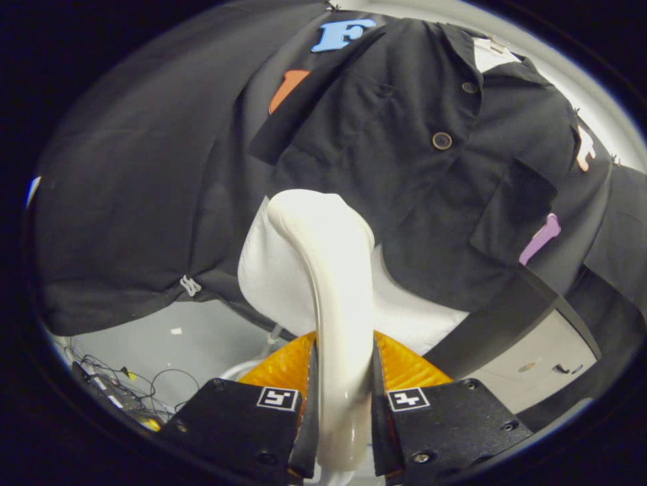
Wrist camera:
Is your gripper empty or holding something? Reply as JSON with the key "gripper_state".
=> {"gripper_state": "holding something"}
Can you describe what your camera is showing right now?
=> A gripper with orange-yellow pads holds a smooth, curved white object in front of a black jacket hanging against dark cloth, with colourful letter shapes around it and cables on the floor at the lower left.
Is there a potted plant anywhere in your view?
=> No, there's no potted plant.
So how far is the black buttoned shirt near (424, 155) from the point near (323, 270)?
=> Just about 18.3 cm.
please estimate depth for the black buttoned shirt near (424, 155)
=> Its depth is about 20.2 cm.
hey which is further back, point (403, 270) or the point near (323, 270)
=> My answer is point (403, 270).
